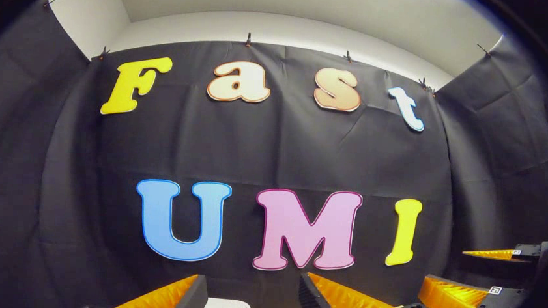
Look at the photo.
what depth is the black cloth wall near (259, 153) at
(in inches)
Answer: About 27.1 inches
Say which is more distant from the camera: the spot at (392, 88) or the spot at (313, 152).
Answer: The spot at (392, 88)
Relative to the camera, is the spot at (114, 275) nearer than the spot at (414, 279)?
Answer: Yes
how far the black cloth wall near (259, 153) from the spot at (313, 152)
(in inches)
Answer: About 7.2 inches
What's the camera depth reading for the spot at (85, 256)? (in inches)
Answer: About 18.4 inches
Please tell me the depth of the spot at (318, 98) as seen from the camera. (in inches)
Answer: About 29.9 inches
